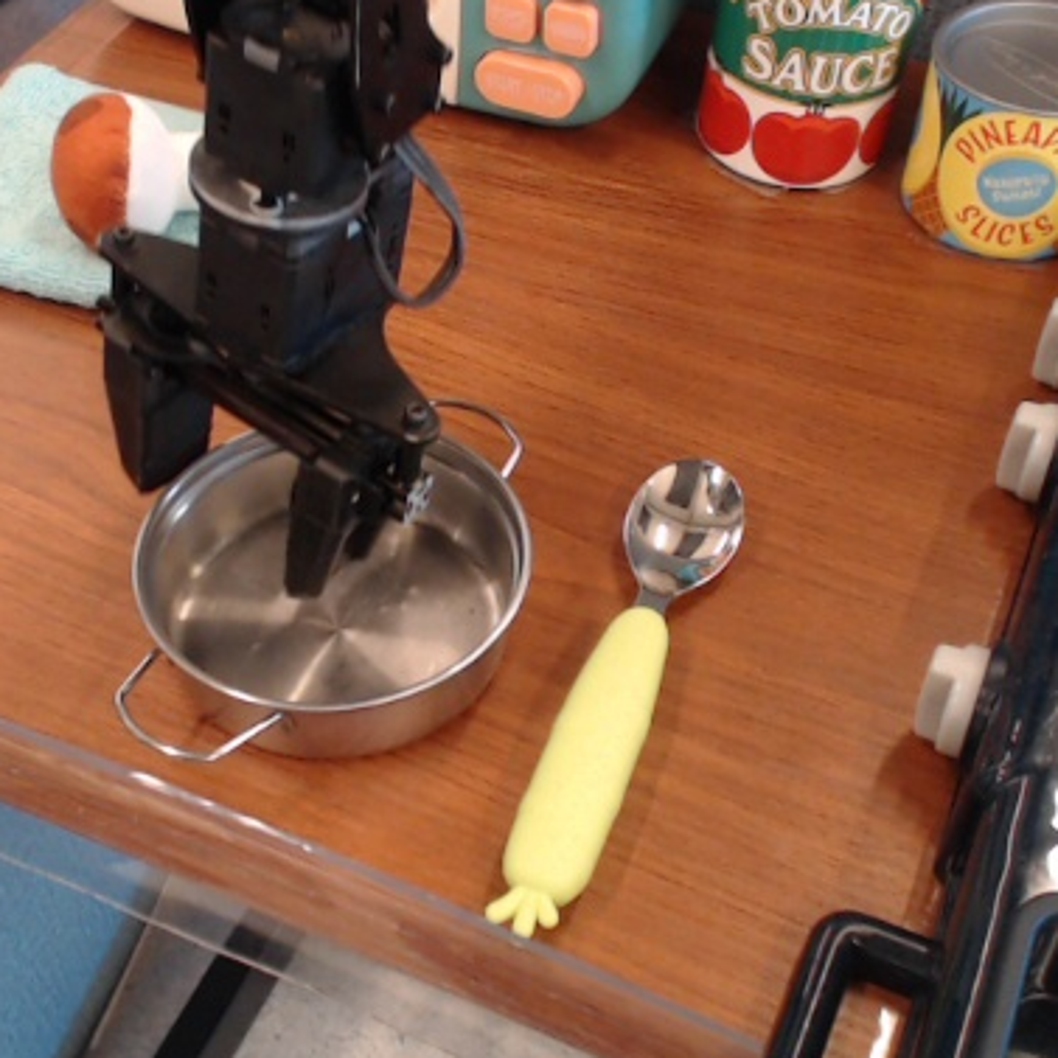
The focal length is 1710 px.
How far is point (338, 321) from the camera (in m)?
0.400
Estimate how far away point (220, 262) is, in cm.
38.4
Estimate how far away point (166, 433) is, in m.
0.447
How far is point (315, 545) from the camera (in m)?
0.412
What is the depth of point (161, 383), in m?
0.432
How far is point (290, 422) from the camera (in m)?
0.409
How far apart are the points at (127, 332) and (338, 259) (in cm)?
6.5
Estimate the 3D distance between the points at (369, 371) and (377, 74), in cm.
7.8
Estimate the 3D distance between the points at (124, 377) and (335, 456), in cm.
6.2
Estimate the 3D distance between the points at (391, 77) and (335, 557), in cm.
11.8
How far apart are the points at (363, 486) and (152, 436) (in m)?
0.078
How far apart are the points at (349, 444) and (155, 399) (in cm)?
6.0
